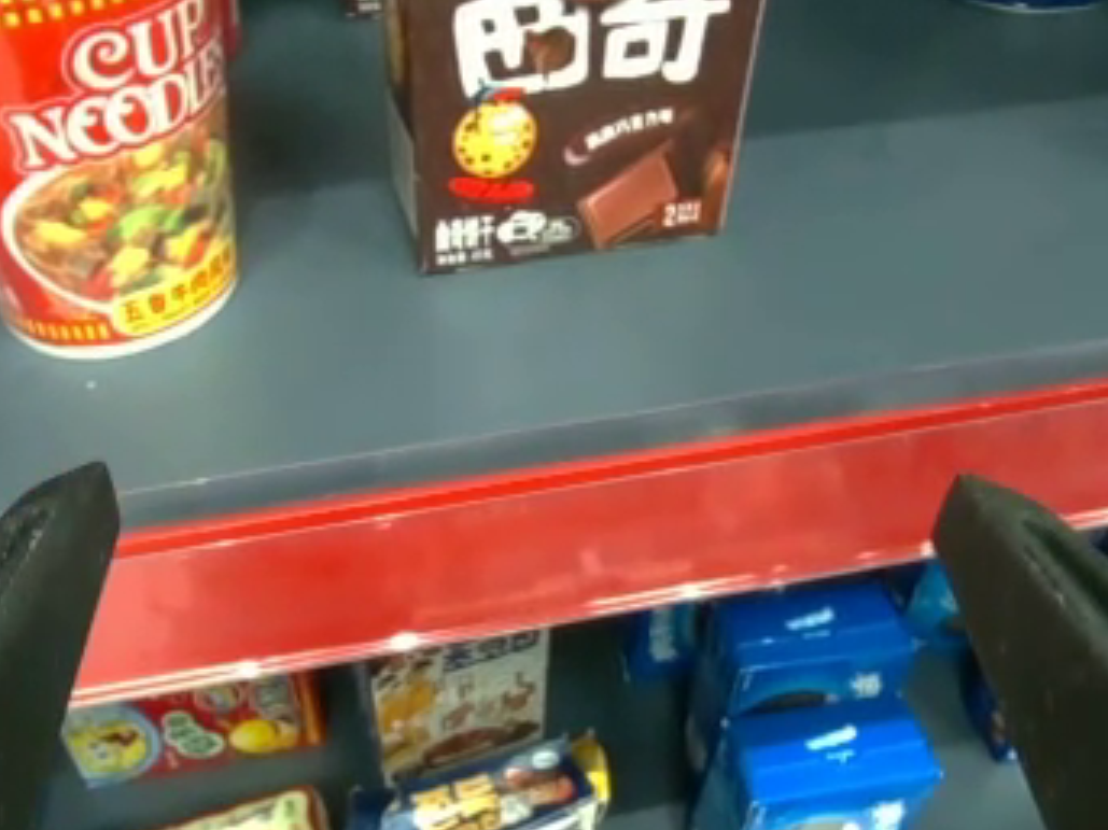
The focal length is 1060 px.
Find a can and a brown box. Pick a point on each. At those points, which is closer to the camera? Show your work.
Can: at (43, 69), depth ≈ 20.5 cm
Brown box: at (566, 72), depth ≈ 26.1 cm
Comparison: 20.5 < 26.1
Answer: can
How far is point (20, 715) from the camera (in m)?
0.098
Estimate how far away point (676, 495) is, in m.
0.243
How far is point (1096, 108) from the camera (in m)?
0.357
